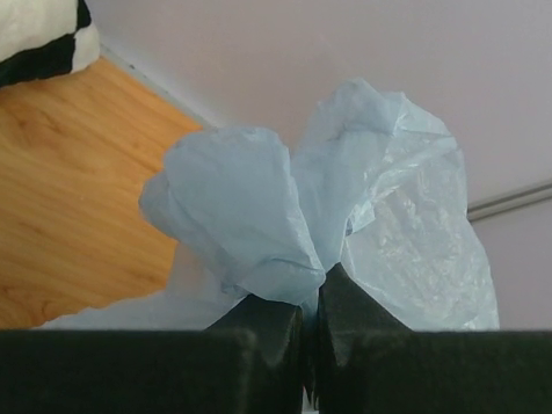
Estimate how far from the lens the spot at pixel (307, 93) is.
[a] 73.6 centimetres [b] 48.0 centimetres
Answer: a
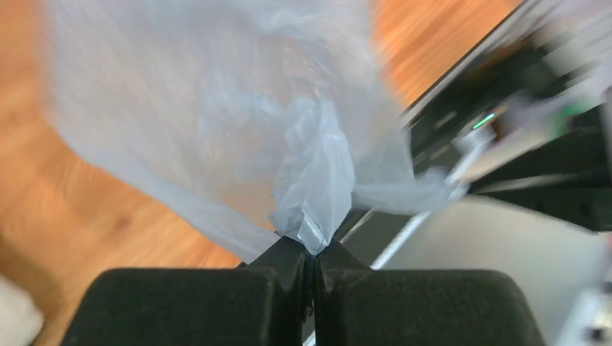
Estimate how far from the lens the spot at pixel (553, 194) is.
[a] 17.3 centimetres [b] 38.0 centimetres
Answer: a
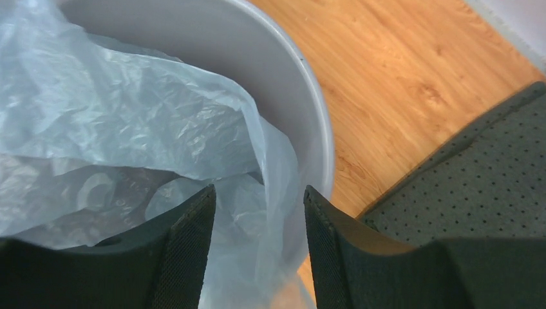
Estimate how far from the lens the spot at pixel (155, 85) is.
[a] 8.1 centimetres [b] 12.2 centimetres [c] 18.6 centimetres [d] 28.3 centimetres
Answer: c
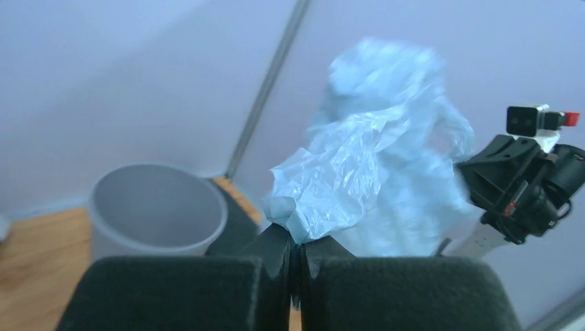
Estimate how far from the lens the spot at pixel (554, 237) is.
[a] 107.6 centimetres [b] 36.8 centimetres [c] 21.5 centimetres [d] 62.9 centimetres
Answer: d
